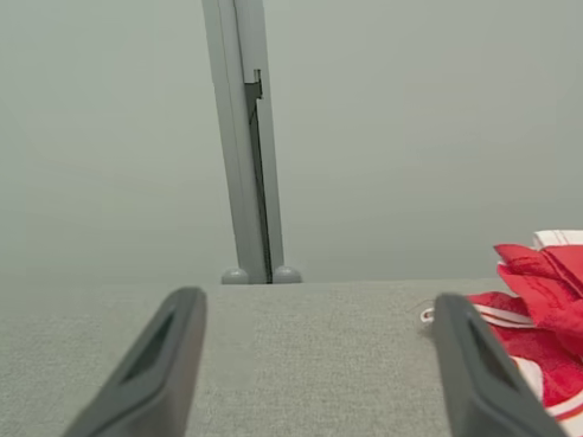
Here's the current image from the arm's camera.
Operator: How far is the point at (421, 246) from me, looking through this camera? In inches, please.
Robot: about 29.7 in
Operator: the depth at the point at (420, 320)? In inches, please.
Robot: about 16.1 in
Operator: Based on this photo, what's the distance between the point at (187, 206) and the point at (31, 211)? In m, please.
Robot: about 0.216 m
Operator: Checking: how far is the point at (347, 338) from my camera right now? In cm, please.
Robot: about 39.0 cm
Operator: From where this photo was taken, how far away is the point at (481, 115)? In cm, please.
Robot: about 68.7 cm
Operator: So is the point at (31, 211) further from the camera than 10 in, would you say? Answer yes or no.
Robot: yes
